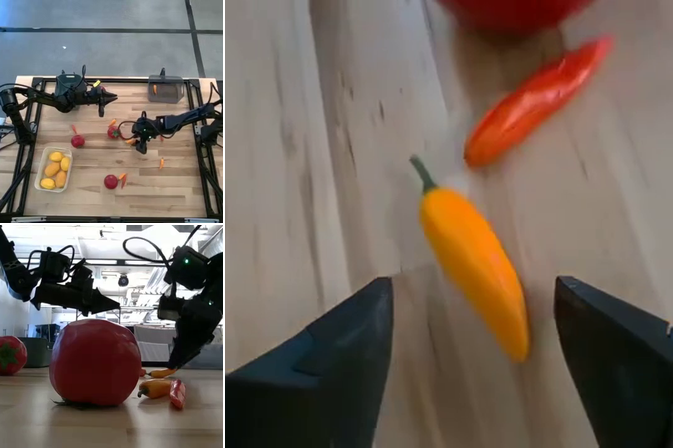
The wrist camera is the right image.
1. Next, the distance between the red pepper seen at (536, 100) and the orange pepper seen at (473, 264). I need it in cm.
5.2 cm
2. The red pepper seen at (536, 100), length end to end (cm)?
5.9 cm
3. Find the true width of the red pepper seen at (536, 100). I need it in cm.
1.3 cm
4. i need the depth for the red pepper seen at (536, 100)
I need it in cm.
11.9 cm
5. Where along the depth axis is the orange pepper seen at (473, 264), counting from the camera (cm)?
11.2 cm
